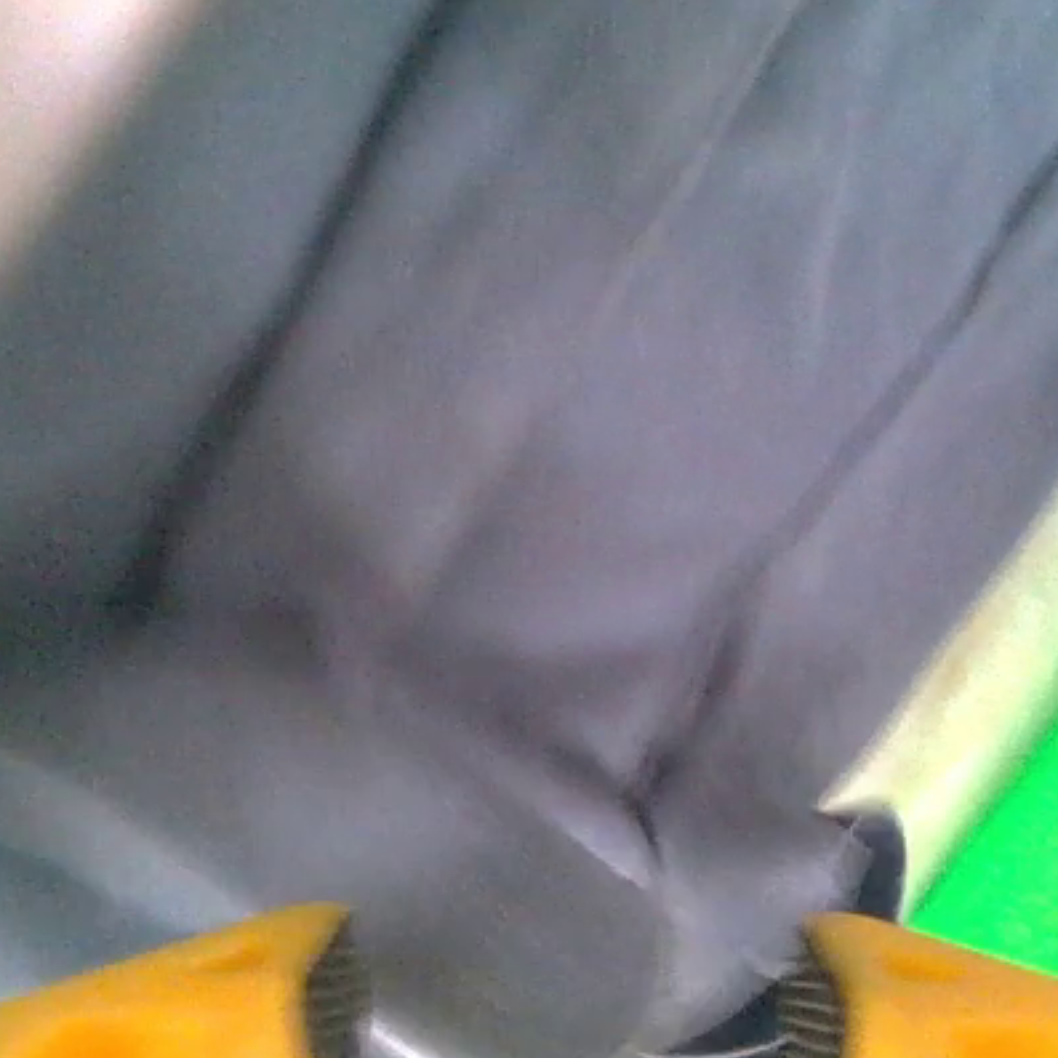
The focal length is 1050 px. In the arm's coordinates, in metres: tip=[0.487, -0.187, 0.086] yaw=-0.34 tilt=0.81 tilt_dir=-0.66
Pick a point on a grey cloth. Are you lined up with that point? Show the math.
Grey cloth: at (414, 611)
Where the gripper would land if lowered straight down: (270, 677)
Offset right in the image: about 0.024 m
Offset up in the image: about -0.008 m, ignoring height (the point only appears above the landing spot because of the viewpoint)
Image right, in the arm's axes = (cos(yaw), sin(yaw)) = (cos(-0.34), sin(-0.34)) = (0.943, -0.333)
Image up, in the arm's axes = (-sin(yaw), cos(yaw)) = (0.333, 0.943)
Move = offset right * image right + offset up * image up = 0.024 * (0.943, -0.333) + (-0.008) * (0.333, 0.943) = (0.020, -0.016) m
New position = tip + move = (0.487, -0.187) + (0.020, -0.016) = (0.507, -0.203) m
Distance to move = sqrt(0.020^2 + (-0.016)^2) = 0.026 m
Lined up (within 0.02 m)? 0.026 >= 0.02, so no
